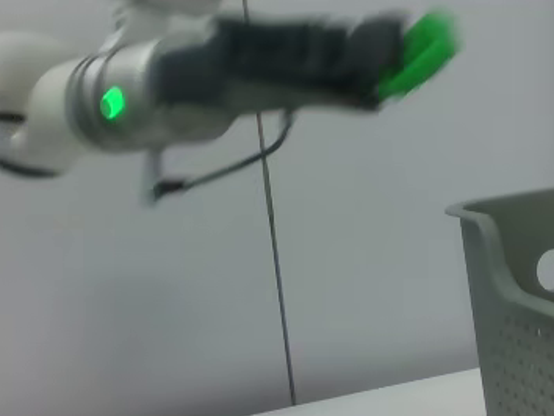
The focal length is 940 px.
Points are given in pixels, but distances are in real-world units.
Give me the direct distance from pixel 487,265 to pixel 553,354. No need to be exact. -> 0.06 metres
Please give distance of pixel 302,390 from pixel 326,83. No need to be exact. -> 0.44 metres
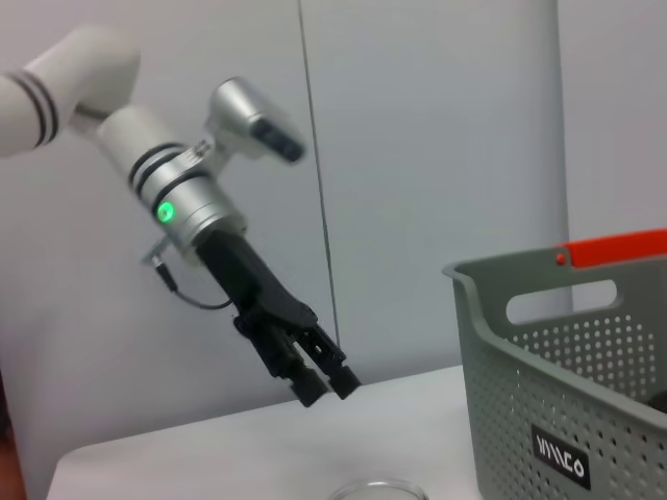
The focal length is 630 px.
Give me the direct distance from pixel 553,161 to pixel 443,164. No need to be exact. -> 0.16 metres
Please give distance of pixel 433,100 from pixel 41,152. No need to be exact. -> 0.48 metres
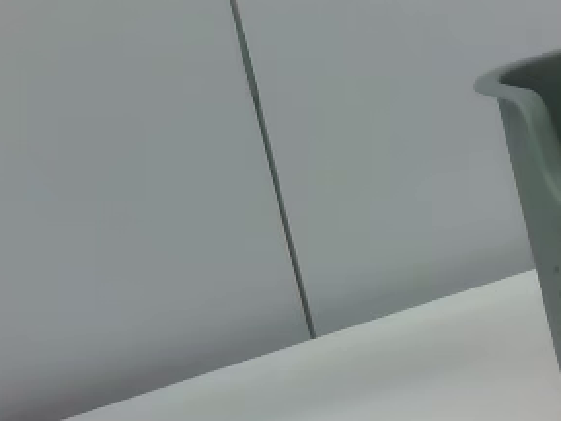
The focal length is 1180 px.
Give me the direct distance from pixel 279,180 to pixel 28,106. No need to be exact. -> 0.18 metres
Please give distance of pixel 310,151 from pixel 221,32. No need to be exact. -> 0.11 metres
